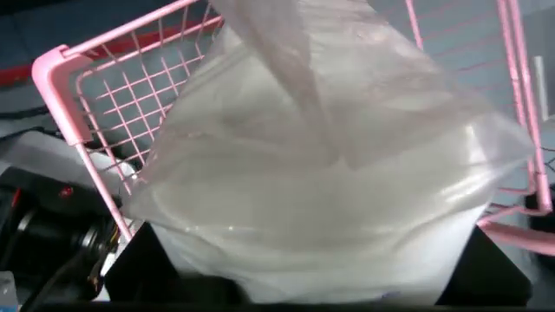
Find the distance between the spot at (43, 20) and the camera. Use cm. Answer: 75.8 cm or so.
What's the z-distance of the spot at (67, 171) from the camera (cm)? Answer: About 71.1 cm.
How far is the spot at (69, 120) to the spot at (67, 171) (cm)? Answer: Around 55.8 cm.
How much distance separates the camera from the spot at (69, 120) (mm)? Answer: Somewhere near 265 mm.
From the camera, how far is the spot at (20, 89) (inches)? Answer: Maybe 31.2 in.
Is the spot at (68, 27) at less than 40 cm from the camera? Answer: nope
